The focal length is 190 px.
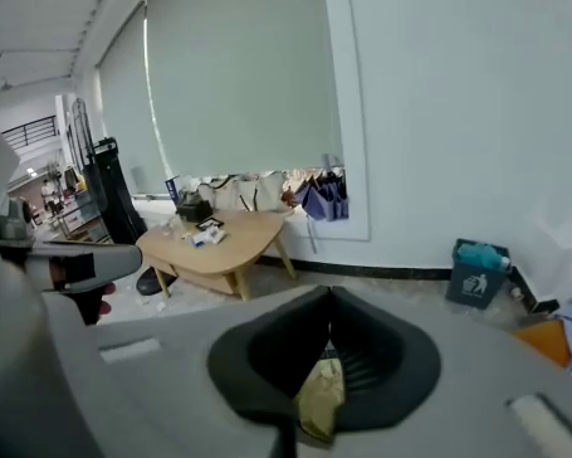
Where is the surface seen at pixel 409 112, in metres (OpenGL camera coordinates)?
(0.462, 0.442, -0.538)

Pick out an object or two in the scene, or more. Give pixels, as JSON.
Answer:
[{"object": "cream garment", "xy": [321, 394]}]

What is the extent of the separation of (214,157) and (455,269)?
5.403ft

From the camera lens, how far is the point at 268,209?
1.106 meters

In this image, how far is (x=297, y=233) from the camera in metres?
1.097

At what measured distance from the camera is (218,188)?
4.165 feet

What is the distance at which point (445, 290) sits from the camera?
0.790 m

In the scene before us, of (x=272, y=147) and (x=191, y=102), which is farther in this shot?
(x=191, y=102)

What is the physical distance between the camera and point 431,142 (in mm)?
552

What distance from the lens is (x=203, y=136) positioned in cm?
131.8

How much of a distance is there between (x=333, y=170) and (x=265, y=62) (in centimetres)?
72.5

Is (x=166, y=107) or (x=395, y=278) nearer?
(x=395, y=278)

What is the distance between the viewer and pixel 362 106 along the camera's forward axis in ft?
2.006

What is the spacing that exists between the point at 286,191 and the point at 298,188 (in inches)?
4.23

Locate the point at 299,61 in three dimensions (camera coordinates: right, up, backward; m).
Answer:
(0.027, 0.834, -0.734)

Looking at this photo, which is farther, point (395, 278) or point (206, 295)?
point (206, 295)

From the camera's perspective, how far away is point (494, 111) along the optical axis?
351mm

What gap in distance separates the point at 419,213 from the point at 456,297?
0.483 metres
